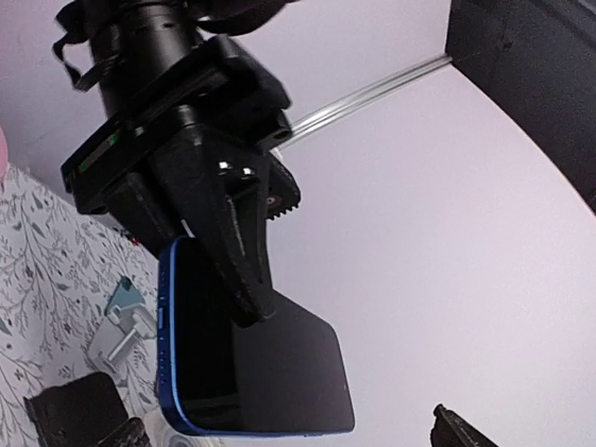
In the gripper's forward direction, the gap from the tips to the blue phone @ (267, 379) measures 3.9 centimeters.
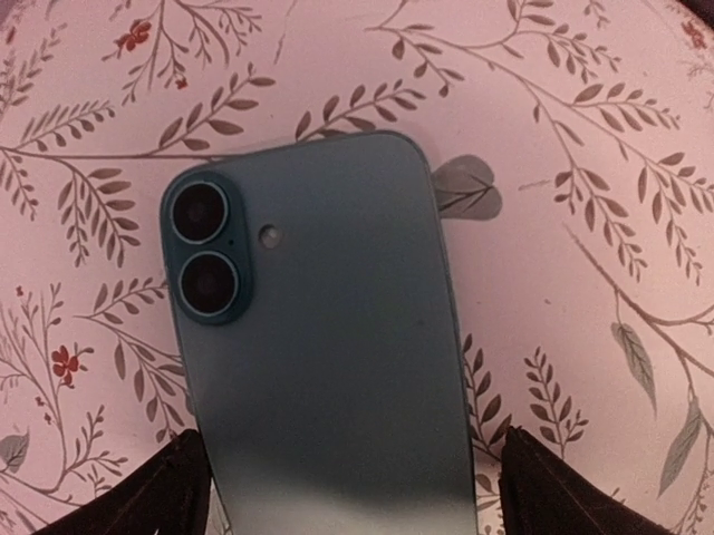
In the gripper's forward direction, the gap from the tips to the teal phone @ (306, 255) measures 2.1 centimeters.
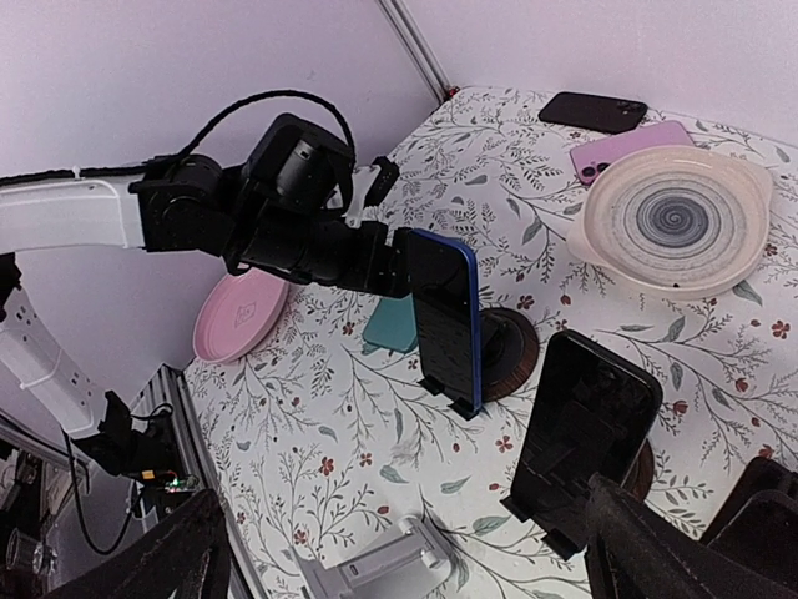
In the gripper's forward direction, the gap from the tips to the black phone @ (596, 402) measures 9.4 centimeters.
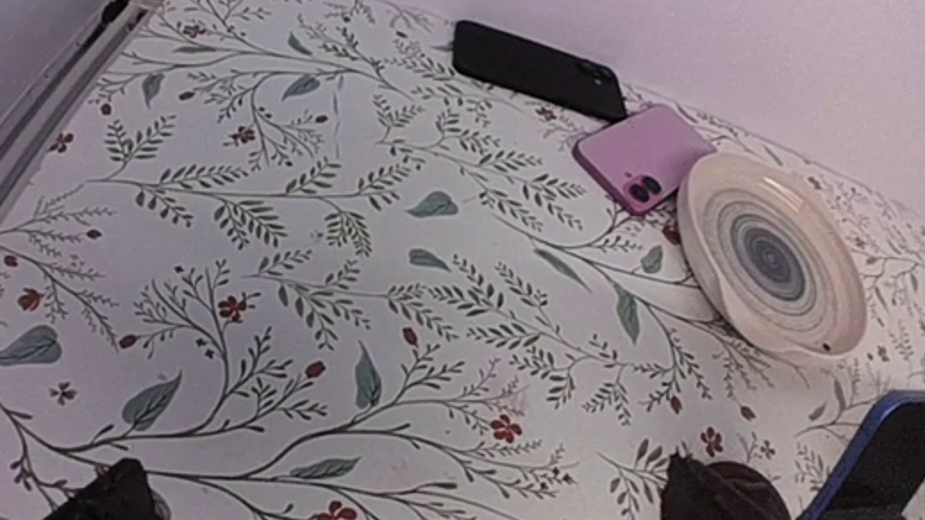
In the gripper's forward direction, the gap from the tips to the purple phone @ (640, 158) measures 33.6 centimeters.
